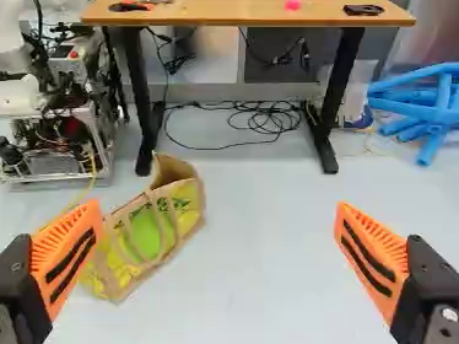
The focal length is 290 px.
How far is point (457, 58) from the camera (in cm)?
181.1
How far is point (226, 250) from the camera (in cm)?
108.5
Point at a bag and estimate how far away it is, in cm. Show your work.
Pixel: (145, 232)
Opposite edges: (96, 294), (194, 168)
Span in pixels = sqrt((194 - 96)**2 + (294 - 168)**2) = 160 px
Actual span ~ 49.8 cm
Depth = focal length * actual span / span in pixels = 290 * 49.8 / 160 = 90.3 cm
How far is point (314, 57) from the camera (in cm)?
166.2
